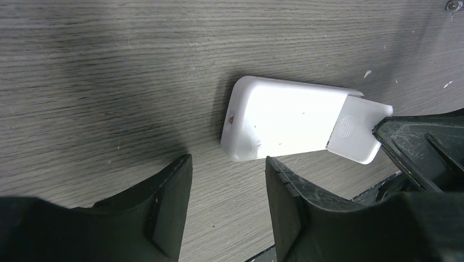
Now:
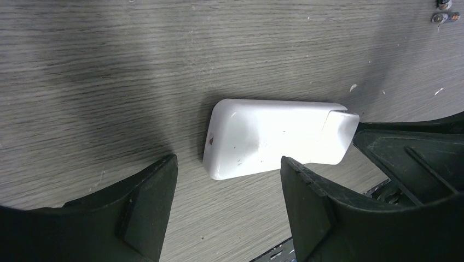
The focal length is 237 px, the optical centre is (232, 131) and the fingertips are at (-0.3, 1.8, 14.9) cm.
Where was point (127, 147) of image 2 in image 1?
[143, 122]
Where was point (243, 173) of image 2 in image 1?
[261, 156]
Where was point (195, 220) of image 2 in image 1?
[207, 206]
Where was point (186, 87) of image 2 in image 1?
[205, 60]
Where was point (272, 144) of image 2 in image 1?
[290, 126]
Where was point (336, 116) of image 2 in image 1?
[353, 101]
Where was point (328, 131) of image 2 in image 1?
[344, 116]
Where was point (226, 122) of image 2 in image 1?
[246, 100]
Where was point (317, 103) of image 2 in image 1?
[334, 87]
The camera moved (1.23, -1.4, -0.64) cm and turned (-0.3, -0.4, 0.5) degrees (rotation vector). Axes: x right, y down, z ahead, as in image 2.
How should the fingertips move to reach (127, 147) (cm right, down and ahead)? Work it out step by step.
Same point in image 1: (143, 122)
Lens distortion: small
With the camera's turn undone = (143, 122) rotated by (0.3, 0.4, -0.5) degrees = (145, 122)
Disparity in y = 122 - 147 = -25 px
Pixels from centre = 122 - 131 = -9 px
Depth = (focal length * move down - pixels from centre * move ahead) / disparity = (237 * (-1.4) - (-9) * (-0.64)) / (-25) = (-331.8 - 5.76) / (-25) = -337.56 / (-25) = 13.5 cm
Right of the camera = (x - centre x) * depth / focal length = (127 - 232) * 13.5 / 237 = -6.0 cm
Down from the camera = (y - centre y) * depth / focal length = (147 - 131) * 13.5 / 237 = 0.9 cm
From the fingertips = (right, down, depth) - fingertips = (-6.0, 0.9, 13.5) - (-0.3, 1.8, 14.9) = (-5.7, -0.9, -1.4) cm
Between the fingers? no
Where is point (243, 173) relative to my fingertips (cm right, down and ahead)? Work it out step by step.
Same point in image 1: (261, 156)
Lens distortion: small
With the camera's turn undone = (261, 156) rotated by (0.3, 0.4, -0.5) degrees = (263, 155)
Disparity in x = 263 - 243 = 20 px
Pixels from centre = 263 - 232 = 31 px
Depth = (focal length * move right - pixels from centre * move ahead) / disparity = (237 * 1.23 - 31 * (-0.64)) / 20 = (291.51 - (-19.84)) / 20 = 311.35 / 20 = 15.6 cm
Right of the camera = (x - centre x) * depth / focal length = (243 - 232) * 15.6 / 237 = 0.7 cm
Down from the camera = (y - centre y) * depth / focal length = (173 - 131) * 15.6 / 237 = 2.8 cm
From the fingertips = (right, down, depth) - fingertips = (0.7, 2.8, 15.6) - (-0.3, 1.8, 14.9) = (1.0, 1.0, 0.7) cm
Between the fingers? maybe
